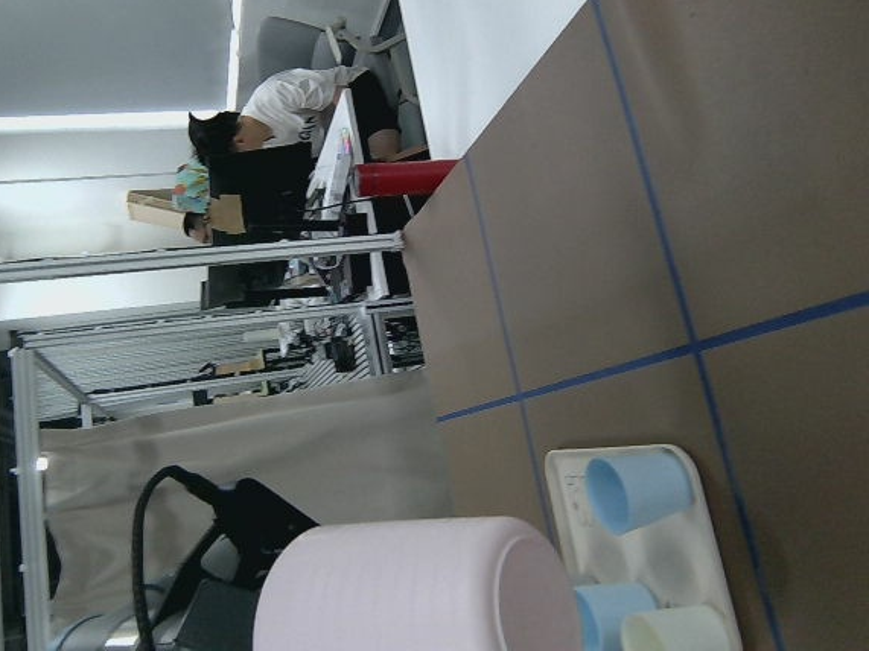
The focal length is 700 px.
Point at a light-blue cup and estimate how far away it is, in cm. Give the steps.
Position in the image: (641, 487)
Edge pixels: (591, 502), (685, 467)
Span in the image = √((685 - 591)² + (502 - 467)²) = 100 px
Physical span ≈ 10.0 cm
Depth = focal length · physical span / span in the image = 700 · 10.0 / 100 = 70.0 cm
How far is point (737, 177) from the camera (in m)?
0.604
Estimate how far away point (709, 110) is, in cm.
62.7
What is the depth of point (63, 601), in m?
1.699
